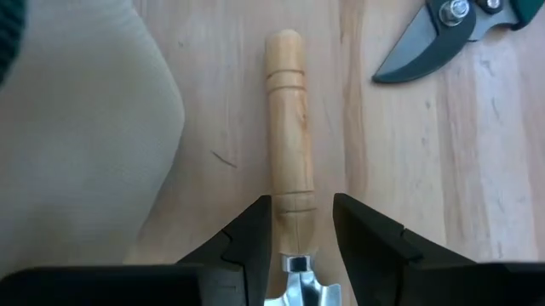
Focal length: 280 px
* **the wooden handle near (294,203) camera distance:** 11cm
